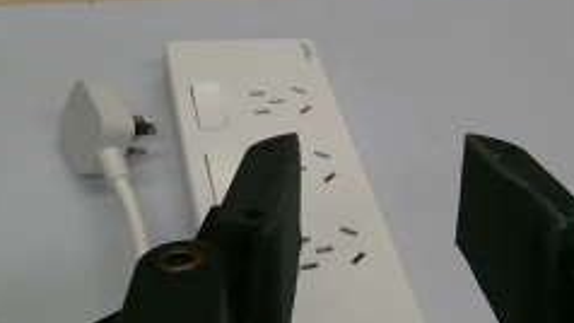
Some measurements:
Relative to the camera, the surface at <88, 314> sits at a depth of 22.5cm.
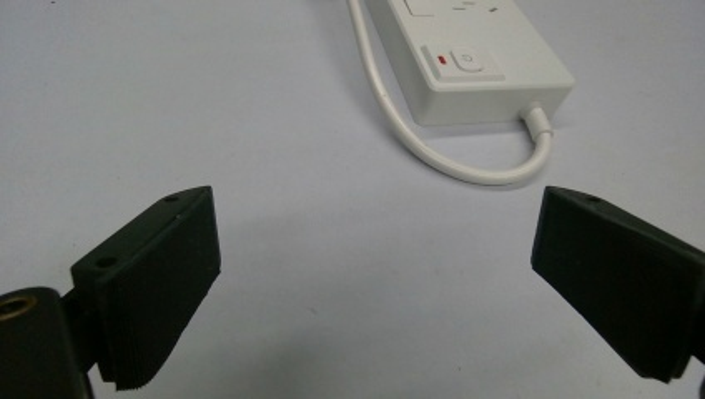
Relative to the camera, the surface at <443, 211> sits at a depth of 16.5cm.
